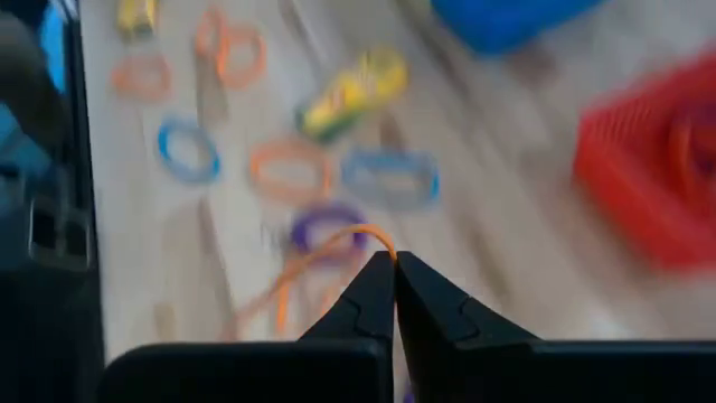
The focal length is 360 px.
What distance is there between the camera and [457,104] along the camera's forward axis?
0.968ft

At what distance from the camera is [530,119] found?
280 mm

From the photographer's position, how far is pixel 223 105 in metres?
0.33

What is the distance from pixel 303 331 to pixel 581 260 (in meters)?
0.19

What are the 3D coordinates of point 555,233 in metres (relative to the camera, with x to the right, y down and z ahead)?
(0.128, 0.022, 0.242)

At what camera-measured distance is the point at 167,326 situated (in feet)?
0.83

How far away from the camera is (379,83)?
0.30 metres

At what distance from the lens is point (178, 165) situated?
0.31 meters

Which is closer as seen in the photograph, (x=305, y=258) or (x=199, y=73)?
(x=305, y=258)

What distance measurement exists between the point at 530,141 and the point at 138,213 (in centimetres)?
31.8

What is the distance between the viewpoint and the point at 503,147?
0.27 m

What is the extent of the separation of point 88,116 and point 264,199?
218 millimetres

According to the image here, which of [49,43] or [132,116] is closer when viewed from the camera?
[132,116]

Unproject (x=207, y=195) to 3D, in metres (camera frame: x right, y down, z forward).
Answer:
(-0.128, -0.004, 0.293)

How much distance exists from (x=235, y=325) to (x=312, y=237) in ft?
0.26

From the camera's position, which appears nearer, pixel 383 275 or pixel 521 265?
pixel 383 275

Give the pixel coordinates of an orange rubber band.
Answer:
(335, 237)

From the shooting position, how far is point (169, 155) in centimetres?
31.6
